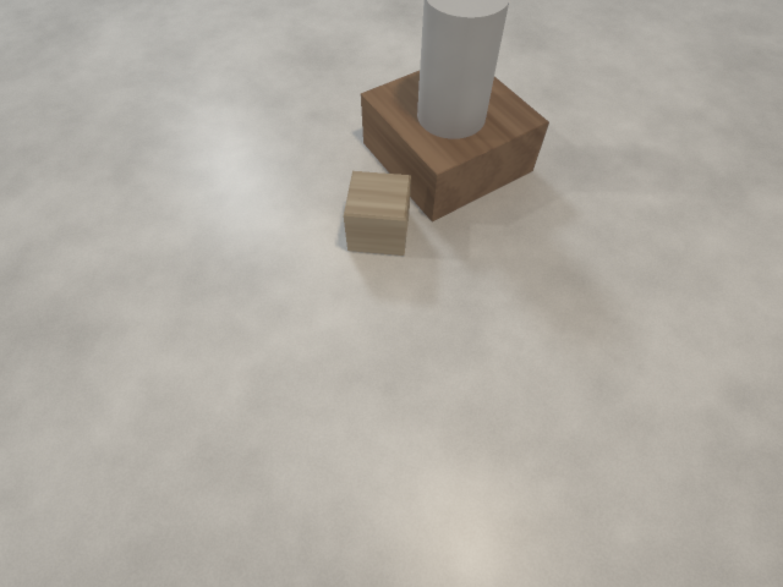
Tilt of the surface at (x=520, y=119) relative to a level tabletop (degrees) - 0 deg
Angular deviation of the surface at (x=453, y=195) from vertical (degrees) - 0 deg
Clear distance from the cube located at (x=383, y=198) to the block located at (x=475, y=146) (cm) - 0.7 centimeters
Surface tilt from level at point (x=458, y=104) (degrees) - 90 deg
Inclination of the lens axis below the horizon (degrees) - 59 deg
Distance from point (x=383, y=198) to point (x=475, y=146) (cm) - 5.7 centimeters
